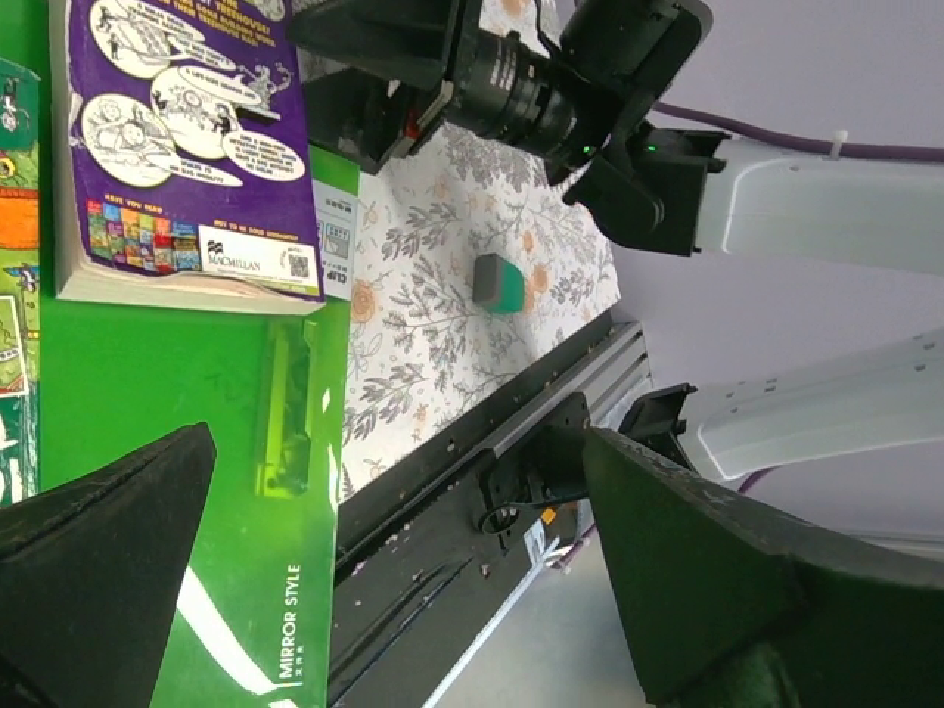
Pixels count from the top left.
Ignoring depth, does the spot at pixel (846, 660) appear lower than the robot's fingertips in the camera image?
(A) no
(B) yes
(B)
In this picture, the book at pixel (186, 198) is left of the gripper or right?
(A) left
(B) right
(A)
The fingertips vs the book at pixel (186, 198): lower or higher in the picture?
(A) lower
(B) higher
(A)
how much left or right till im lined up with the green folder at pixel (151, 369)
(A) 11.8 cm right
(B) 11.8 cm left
(B)
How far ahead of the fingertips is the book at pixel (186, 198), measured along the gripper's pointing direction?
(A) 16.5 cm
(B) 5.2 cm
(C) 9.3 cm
(A)
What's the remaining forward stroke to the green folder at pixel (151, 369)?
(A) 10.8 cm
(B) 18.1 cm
(A)
